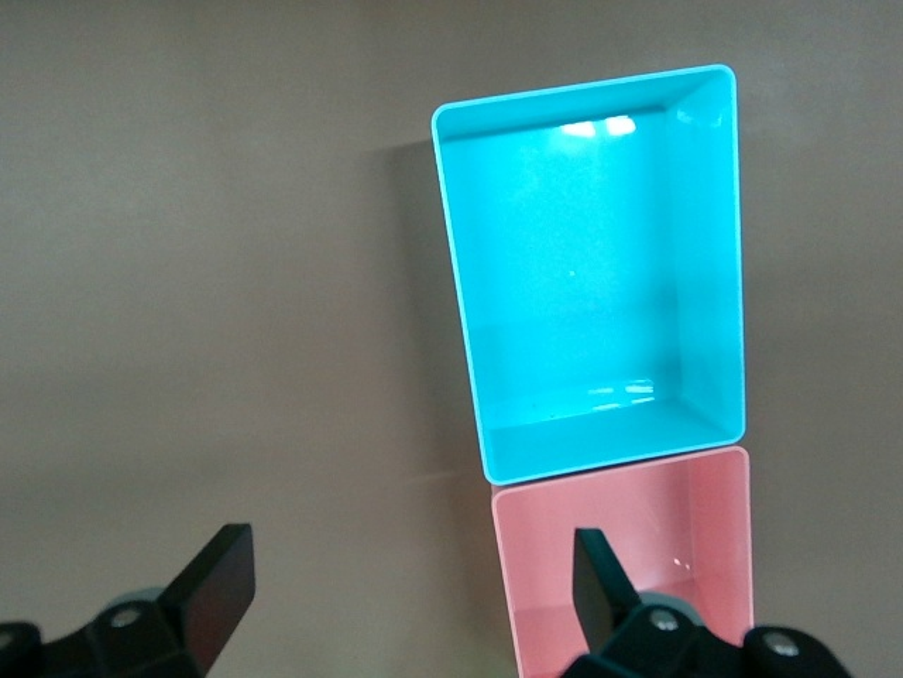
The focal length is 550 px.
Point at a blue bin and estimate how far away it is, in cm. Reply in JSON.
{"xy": [590, 197], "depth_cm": 53.0}
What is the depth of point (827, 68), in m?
0.520
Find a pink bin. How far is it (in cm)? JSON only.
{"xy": [672, 516], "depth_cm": 61.1}
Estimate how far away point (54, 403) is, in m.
0.536
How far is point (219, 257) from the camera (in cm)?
51.8
